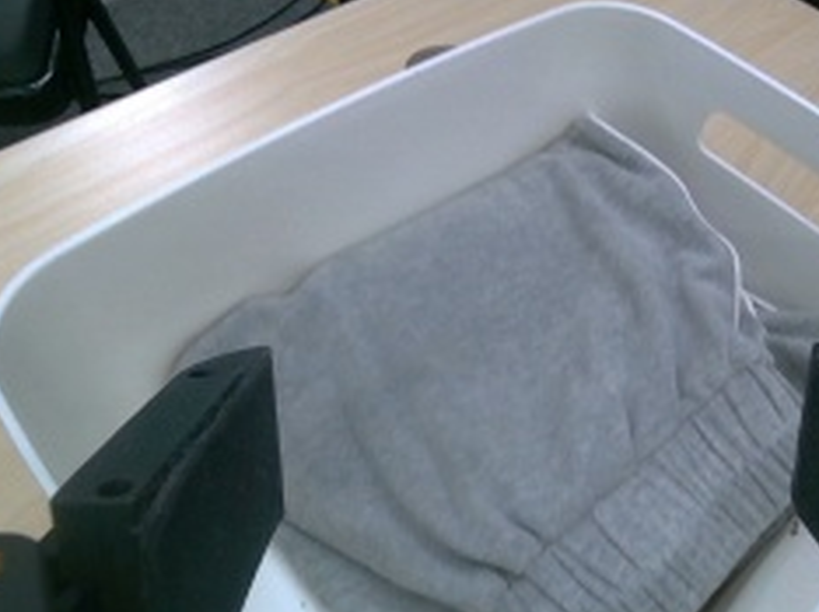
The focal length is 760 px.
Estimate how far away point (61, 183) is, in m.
0.35
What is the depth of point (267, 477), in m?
0.09
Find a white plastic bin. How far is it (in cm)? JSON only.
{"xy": [99, 271], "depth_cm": 21.8}
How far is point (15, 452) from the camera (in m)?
0.27
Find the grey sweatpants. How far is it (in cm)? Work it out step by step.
Pixel: (547, 400)
Edges: (360, 243), (732, 567)
Span in pixels = √((732 − 360)² + (567 − 243)²) = 493 px
Real span ≈ 17.5 cm
Depth = focal length × real span ÷ span in pixels = 760 × 17.5 ÷ 493 = 27.0 cm
